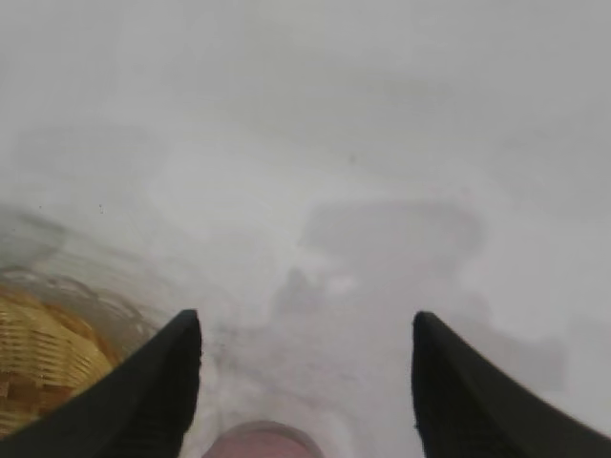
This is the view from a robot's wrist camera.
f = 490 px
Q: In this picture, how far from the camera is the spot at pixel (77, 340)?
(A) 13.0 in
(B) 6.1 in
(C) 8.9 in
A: C
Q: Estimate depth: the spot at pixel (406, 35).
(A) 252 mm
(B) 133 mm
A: A
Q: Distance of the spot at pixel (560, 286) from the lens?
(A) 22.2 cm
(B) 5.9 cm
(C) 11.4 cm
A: A
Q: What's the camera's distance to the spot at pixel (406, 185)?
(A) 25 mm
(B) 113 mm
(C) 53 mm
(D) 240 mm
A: D
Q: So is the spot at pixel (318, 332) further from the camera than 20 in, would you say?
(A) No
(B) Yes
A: A
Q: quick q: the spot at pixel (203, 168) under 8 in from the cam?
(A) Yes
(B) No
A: B
